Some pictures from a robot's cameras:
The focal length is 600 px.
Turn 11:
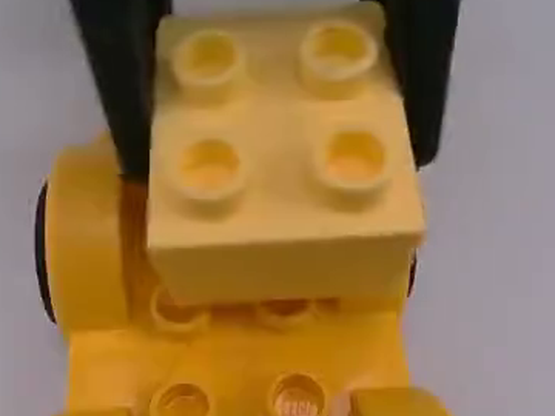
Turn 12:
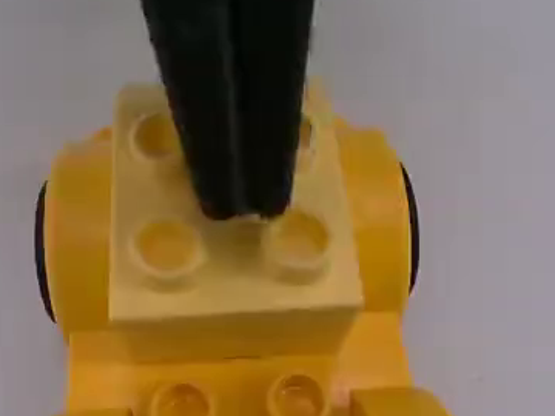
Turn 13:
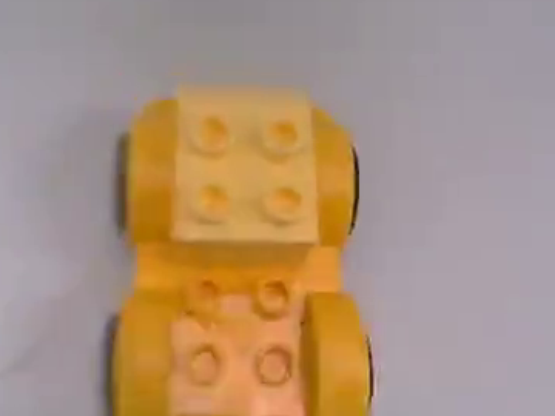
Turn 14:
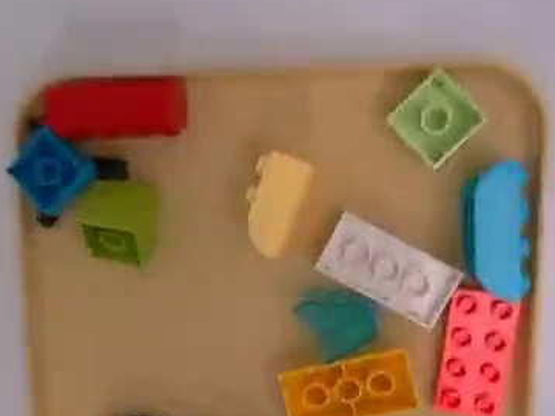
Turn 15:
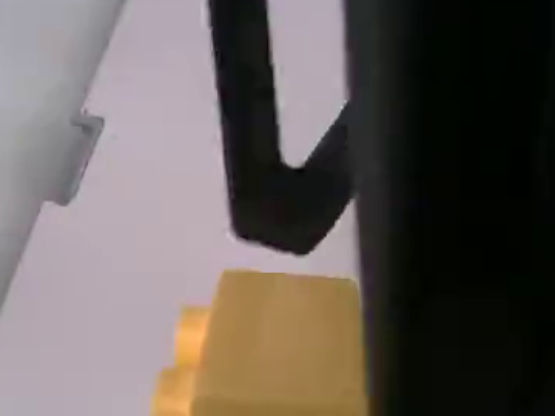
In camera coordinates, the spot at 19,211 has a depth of 17 inches.
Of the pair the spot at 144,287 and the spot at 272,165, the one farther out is the spot at 144,287.
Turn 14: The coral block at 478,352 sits 11 inches from the camera.
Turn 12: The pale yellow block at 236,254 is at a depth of 3 inches.
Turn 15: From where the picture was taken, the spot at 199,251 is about 13 inches away.
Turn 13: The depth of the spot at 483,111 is 8 inches.
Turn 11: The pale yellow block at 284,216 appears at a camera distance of 3 inches.
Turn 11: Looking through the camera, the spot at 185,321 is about 4 inches away.
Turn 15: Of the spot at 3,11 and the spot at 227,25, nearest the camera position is the spot at 227,25.
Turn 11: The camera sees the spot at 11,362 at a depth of 4 inches.
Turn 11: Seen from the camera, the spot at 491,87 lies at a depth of 6 inches.
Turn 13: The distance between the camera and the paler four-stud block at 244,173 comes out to 6 inches.
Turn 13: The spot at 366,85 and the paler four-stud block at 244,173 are 3 inches apart.
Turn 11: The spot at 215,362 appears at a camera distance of 4 inches.
